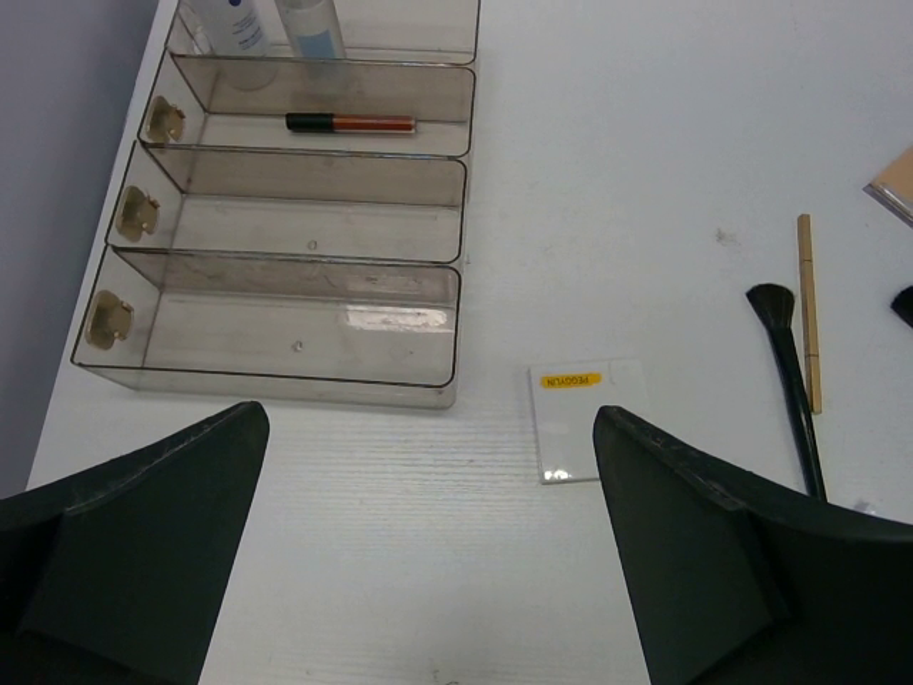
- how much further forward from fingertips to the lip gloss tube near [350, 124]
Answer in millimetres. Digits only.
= 332
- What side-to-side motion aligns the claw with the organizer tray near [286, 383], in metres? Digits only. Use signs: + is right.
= -0.095
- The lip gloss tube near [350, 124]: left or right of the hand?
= left
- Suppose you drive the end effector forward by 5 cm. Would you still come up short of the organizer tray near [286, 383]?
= yep
